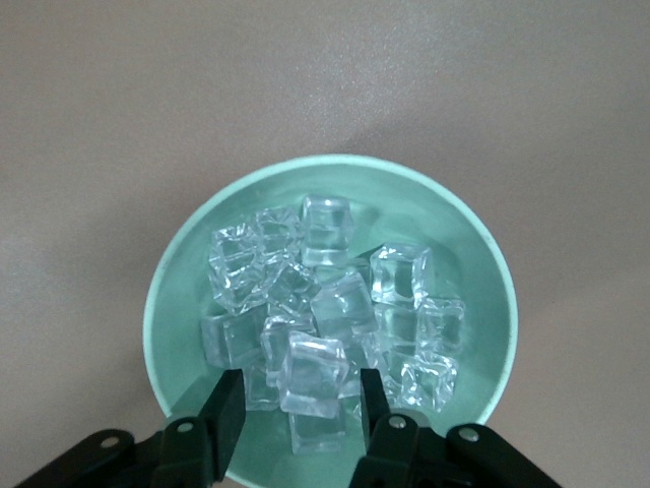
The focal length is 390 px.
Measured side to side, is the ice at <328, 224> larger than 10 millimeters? Yep.
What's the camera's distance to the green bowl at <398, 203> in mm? 155
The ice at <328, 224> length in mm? 29
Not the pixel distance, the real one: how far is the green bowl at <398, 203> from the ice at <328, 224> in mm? 30
